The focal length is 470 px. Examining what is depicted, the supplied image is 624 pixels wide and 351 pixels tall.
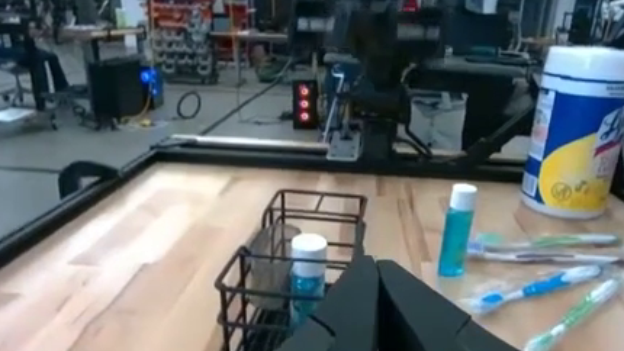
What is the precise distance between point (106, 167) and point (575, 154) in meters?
0.635

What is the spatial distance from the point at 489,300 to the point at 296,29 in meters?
0.384

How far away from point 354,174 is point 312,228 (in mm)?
211

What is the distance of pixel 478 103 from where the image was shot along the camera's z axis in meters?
1.043

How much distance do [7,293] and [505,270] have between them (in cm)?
48.7

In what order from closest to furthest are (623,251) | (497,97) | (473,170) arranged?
(623,251) < (473,170) < (497,97)

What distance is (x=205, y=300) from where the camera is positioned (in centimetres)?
43.2

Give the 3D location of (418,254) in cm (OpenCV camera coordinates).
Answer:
(11.9, 8.8, 51.4)

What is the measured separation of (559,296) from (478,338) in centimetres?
44.6

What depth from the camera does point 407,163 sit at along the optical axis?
75.7 centimetres

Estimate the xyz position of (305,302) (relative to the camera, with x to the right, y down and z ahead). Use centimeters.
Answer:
(-0.4, 9.0, 33.0)

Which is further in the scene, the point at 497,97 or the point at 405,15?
the point at 497,97

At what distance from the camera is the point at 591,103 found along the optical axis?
0.557 m

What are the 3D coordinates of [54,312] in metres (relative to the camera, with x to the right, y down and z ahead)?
(-0.226, 0.121, 0.415)

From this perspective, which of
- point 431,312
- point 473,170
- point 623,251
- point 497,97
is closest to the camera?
point 431,312

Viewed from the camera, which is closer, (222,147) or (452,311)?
(452,311)

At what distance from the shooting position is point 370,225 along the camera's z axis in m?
0.581

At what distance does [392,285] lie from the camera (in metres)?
0.088

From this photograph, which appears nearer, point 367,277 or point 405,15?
point 367,277

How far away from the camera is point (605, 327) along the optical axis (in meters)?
0.397

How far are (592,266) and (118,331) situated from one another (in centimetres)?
47.6

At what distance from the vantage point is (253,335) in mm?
365

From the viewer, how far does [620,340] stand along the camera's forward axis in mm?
381
